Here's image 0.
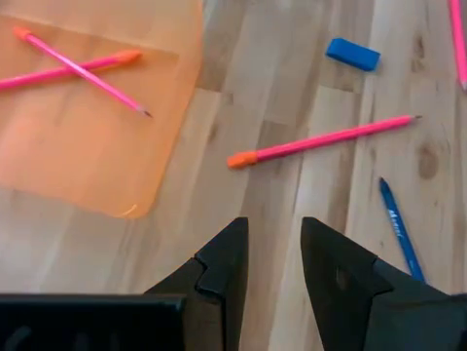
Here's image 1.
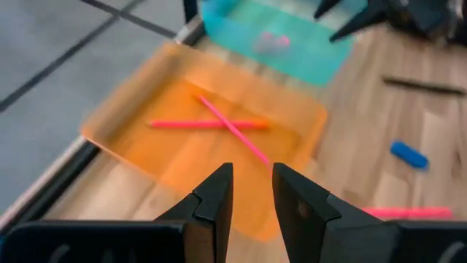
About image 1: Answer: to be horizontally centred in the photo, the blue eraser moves left.
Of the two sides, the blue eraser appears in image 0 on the right.
